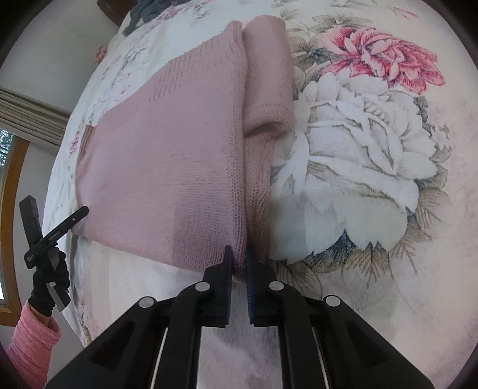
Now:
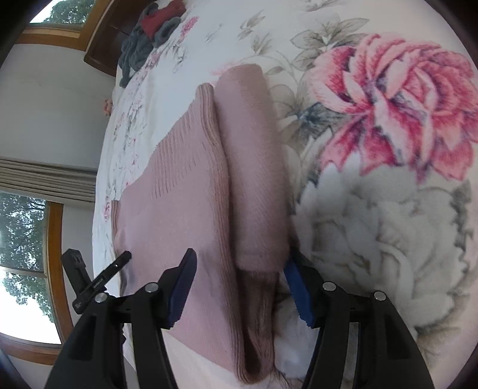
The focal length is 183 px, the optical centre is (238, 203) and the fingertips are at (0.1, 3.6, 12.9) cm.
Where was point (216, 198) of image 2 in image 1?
[237, 78]
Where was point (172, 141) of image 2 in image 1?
[187, 58]
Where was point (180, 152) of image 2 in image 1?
[196, 63]
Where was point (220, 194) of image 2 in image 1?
[240, 76]
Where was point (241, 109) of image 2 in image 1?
[269, 36]
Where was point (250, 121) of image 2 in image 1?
[275, 42]
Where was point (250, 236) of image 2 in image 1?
[264, 98]
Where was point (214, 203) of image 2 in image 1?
[234, 80]
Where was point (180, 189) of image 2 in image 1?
[189, 86]
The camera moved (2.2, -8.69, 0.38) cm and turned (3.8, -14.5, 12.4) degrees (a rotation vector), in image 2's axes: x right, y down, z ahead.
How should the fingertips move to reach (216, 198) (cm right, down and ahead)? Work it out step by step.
Match in image 1: (237, 78)
Lens distortion: too large to triangulate
Depth by eye ≈ 11.8 cm
Right of the camera = (x - centre x) * depth / focal length = (216 - 238) * 11.8 / 183 = -1.4 cm
Down from the camera = (y - centre y) * depth / focal length = (198 - 203) * 11.8 / 183 = -0.3 cm
Offset = (right, down, depth) - fingertips = (-1.4, -0.3, 11.8) - (0.1, 3.6, 12.9) = (-1.5, -3.9, -1.1) cm
Is that point where the fingertips would close? no
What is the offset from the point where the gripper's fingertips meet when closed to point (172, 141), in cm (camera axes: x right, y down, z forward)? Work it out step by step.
Match in image 1: (187, 58)
Lens distortion: too large to triangulate
Depth by eye ≈ 19.0 cm
Right of the camera ≈ -7.5 cm
Down from the camera ≈ -7.0 cm
Offset = (right, down, depth) - fingertips = (-7.5, -7.0, 19.0) - (0.1, 3.6, 12.9) = (-7.6, -10.6, 6.1) cm
Is that point where the fingertips would close? no
